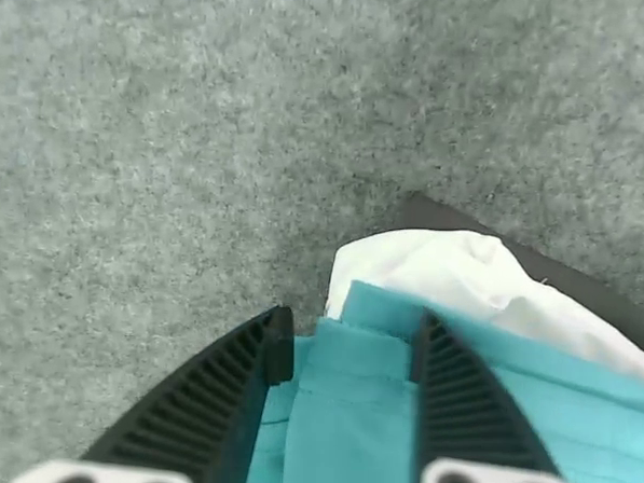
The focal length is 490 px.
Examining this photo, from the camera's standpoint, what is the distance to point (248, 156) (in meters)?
0.160

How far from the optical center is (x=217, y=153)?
15.9 centimetres

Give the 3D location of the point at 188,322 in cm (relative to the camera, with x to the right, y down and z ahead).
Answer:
(-4.5, 2.7, 16.5)

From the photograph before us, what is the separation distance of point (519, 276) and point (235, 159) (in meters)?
0.096

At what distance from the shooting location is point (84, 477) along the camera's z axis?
0.071 metres

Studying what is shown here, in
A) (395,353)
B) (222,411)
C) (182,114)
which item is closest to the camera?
(222,411)

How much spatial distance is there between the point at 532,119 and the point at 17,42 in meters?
0.167

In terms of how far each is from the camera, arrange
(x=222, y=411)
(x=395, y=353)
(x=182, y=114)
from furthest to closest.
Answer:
1. (x=182, y=114)
2. (x=395, y=353)
3. (x=222, y=411)

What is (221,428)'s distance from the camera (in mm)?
89

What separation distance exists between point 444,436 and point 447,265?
0.059m

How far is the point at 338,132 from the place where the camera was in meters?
0.161

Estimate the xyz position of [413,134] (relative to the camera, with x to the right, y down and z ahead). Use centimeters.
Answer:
(3.1, -3.6, 16.3)

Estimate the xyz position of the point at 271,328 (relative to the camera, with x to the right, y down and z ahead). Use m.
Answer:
(-0.013, 0.022, 0.122)

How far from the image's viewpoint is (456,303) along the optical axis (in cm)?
13.6

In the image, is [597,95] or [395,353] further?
[597,95]

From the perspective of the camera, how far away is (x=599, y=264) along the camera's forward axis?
6.86 inches

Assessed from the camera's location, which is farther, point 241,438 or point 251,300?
point 251,300

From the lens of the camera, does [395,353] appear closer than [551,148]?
Yes

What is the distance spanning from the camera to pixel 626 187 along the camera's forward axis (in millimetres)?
172

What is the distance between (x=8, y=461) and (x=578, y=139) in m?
0.224

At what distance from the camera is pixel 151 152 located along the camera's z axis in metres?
0.157

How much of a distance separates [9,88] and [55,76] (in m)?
0.015
